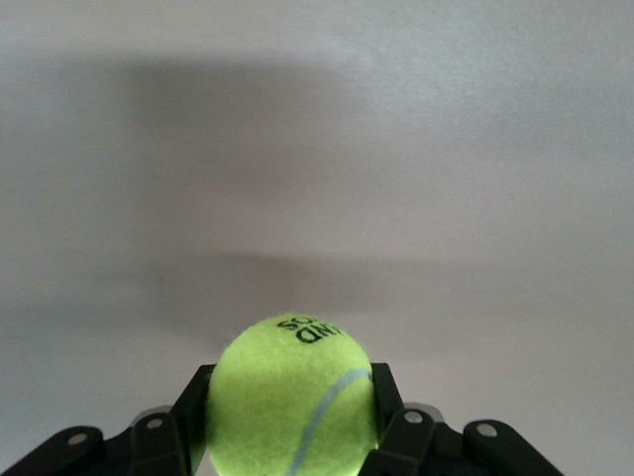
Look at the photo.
> distance from the surface at <40, 111> to the surface at <379, 292> in centimeters? Just the number.
19.8
> In the actual world, the surface at <129, 336> is how far from the surface at <385, 137> in centimeters? Just the number.
19.2
> For my depth test, please say which of the surface at <385, 137> and the surface at <129, 336> is the farther object.
surface at <129, 336>
